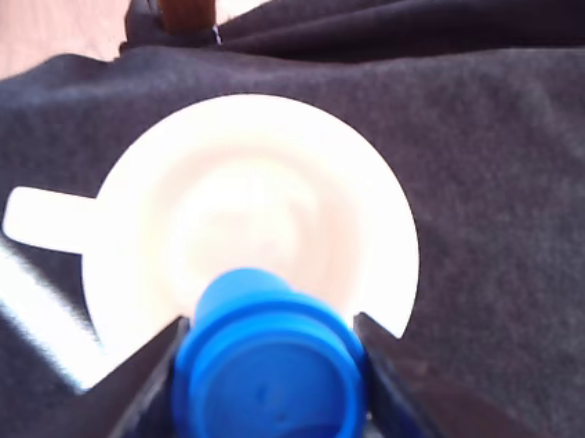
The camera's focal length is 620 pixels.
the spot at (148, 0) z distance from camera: 14.1 inches
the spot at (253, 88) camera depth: 9.4 inches
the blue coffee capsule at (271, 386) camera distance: 3.9 inches
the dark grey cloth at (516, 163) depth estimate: 9.5 inches
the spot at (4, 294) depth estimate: 8.8 inches
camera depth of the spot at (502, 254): 9.5 inches
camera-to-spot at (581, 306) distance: 9.7 inches
